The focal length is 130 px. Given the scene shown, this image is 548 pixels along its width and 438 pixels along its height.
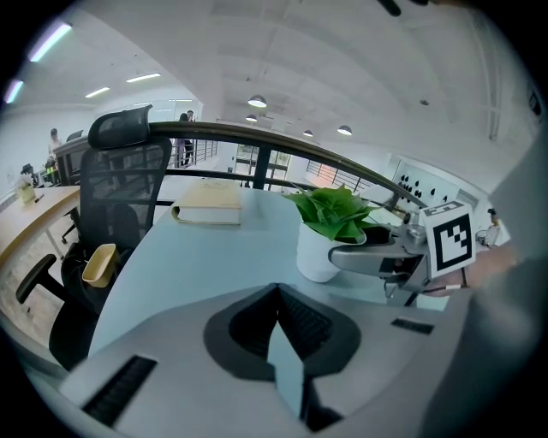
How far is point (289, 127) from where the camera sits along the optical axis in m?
5.57

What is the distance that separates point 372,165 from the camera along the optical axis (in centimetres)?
392.3

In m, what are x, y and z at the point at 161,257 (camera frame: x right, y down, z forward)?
(-0.194, 0.065, 0.174)

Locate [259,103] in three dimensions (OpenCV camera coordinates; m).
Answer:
(-0.394, -3.148, 2.789)

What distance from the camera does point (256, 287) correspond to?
0.18 m

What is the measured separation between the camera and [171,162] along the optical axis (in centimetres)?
242.3

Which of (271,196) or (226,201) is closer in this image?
(226,201)

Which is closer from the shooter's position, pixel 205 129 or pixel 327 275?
pixel 327 275

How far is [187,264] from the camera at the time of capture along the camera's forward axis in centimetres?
18.1

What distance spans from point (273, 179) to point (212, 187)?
39.4 cm

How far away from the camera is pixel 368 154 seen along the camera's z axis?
12.858 ft

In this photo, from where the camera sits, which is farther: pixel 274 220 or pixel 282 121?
pixel 282 121

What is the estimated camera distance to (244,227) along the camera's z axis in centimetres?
30.3

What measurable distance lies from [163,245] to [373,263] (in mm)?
328

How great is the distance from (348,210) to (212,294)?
222 mm

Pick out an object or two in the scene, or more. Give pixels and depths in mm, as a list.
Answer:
- pot (318, 252): 172 mm

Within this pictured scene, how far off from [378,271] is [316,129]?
759.0 cm

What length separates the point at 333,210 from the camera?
0.17 meters
